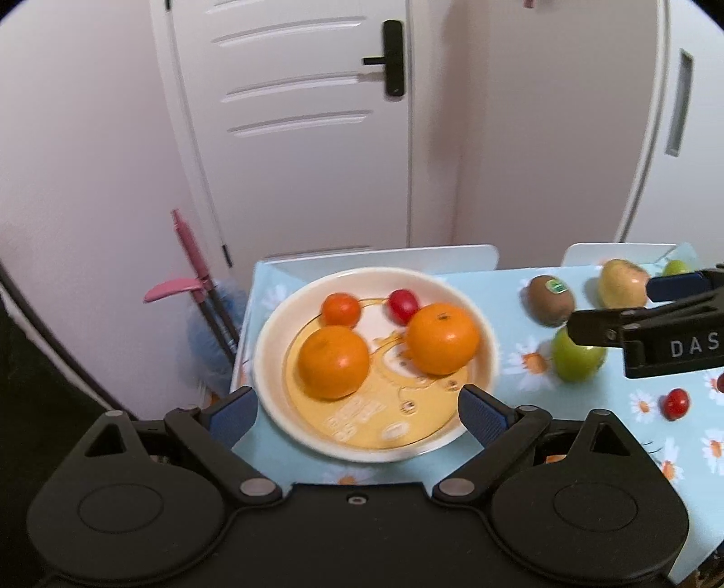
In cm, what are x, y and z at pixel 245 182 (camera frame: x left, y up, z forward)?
(41.7, 48.5, 113.7)

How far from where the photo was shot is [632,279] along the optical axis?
287 millimetres

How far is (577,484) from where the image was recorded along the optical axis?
0.053 m

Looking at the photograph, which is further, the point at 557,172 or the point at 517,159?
the point at 517,159

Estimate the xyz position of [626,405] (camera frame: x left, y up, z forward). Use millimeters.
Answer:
(-262, -91, 243)

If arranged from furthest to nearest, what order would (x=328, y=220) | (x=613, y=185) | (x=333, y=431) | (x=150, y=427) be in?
1. (x=328, y=220)
2. (x=613, y=185)
3. (x=333, y=431)
4. (x=150, y=427)

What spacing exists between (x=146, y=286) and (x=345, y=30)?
0.992m

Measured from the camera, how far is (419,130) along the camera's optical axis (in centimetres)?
105.5

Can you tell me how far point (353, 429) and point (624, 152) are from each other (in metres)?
0.580

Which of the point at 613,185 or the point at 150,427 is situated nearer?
the point at 150,427

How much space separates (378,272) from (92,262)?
66.7 cm

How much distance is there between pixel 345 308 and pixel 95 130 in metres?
0.781

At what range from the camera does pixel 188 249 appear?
0.430 metres

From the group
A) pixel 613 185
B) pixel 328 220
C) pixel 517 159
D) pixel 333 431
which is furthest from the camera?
pixel 328 220

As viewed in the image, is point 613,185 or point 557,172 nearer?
point 613,185

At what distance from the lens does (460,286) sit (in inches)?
14.55

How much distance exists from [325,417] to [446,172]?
116.4 cm

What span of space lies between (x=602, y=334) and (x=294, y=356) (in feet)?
0.808

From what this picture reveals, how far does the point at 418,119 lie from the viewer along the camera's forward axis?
40.37 inches

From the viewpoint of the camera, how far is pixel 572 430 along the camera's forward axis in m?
0.080

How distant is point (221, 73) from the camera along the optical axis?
0.842 m

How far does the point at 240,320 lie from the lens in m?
0.871

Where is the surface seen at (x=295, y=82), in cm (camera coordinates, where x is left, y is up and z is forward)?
(20.4, 75.3, 90.6)
